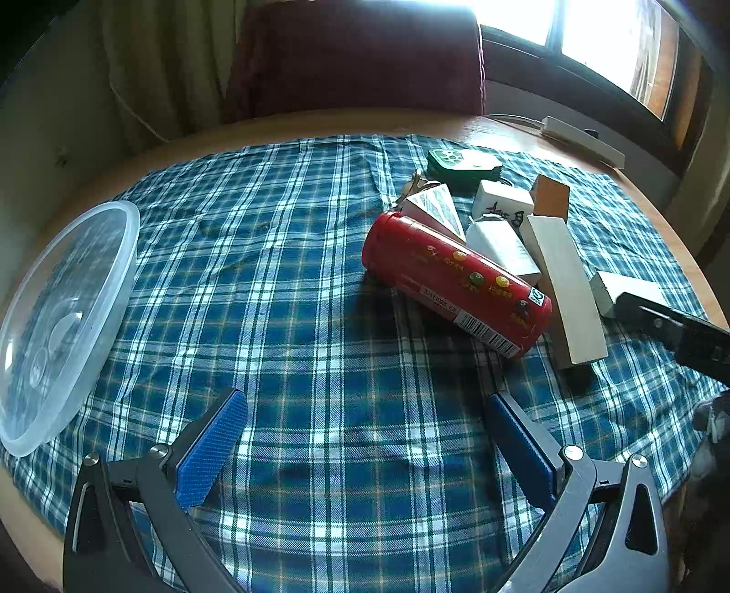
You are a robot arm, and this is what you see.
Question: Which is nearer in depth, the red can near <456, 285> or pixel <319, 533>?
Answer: Pixel <319, 533> is closest.

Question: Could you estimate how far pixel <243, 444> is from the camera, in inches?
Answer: It's 3.8 in away.

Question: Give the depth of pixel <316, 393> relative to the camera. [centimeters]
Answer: 11.1 cm from the camera.

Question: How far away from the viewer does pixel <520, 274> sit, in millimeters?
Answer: Pixel <520, 274> sits about 122 mm away.

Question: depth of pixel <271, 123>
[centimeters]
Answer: 30.0 cm.

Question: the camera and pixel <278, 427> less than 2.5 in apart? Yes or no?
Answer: No.

